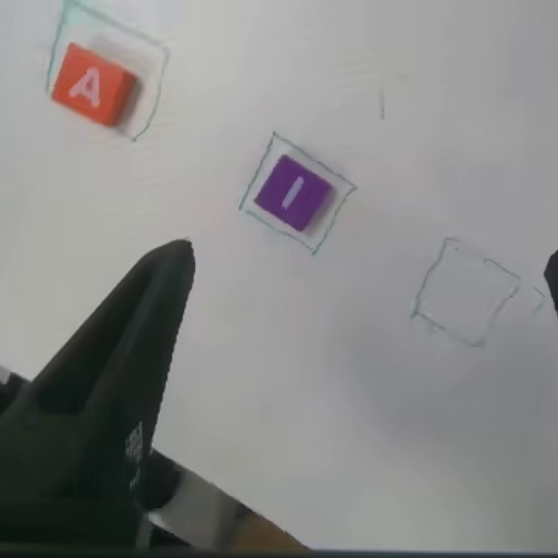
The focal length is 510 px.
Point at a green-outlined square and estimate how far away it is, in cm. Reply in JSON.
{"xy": [281, 148], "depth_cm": 27.0}
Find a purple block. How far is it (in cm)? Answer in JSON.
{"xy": [292, 196], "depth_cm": 26.2}
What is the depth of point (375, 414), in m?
0.306
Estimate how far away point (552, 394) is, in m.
0.302
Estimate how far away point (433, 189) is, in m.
0.274
